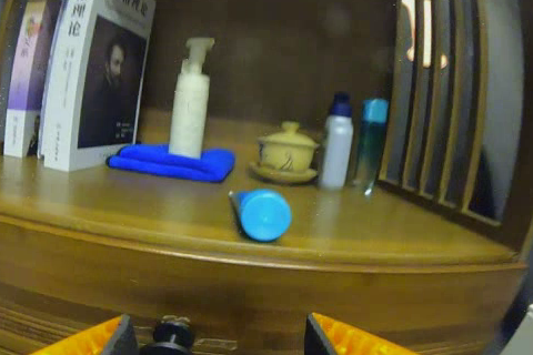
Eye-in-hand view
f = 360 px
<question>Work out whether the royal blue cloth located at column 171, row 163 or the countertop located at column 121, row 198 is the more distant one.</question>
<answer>the royal blue cloth</answer>
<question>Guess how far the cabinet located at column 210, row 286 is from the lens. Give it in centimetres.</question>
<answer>20.6 centimetres</answer>
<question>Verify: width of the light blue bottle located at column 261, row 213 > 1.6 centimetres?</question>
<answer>yes</answer>
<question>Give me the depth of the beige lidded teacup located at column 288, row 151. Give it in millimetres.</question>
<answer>438 millimetres</answer>
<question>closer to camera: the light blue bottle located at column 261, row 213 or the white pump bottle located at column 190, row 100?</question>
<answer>the light blue bottle</answer>
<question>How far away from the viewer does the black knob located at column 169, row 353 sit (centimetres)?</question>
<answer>16.4 centimetres</answer>
